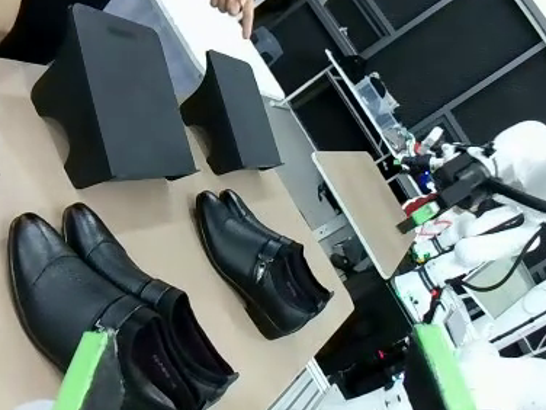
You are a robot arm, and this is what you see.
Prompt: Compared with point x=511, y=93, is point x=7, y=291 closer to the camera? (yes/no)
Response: Yes

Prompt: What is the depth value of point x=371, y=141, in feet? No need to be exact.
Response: About 14 feet

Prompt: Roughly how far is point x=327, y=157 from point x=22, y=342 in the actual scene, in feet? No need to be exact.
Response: About 6 feet

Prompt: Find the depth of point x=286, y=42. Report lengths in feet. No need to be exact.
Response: About 16 feet

